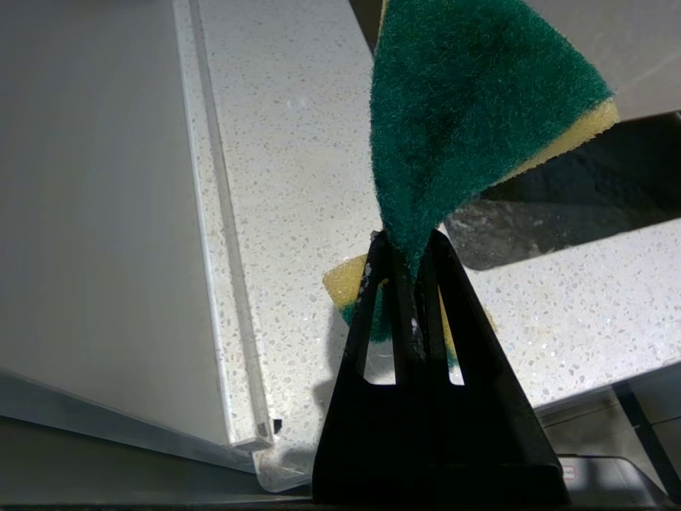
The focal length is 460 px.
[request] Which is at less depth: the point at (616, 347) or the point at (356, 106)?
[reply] The point at (616, 347).
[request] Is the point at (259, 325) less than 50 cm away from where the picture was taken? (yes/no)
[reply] Yes.
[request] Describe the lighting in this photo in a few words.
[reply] Dim and uneven
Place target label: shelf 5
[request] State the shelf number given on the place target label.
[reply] The label gives shelf number 5.
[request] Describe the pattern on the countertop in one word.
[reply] Speckled
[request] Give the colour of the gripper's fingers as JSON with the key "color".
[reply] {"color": "black"}
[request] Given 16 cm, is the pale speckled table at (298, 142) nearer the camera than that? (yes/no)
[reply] No.
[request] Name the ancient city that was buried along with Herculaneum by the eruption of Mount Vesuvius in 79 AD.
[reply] The city of Pompeii was buried by that eruption.
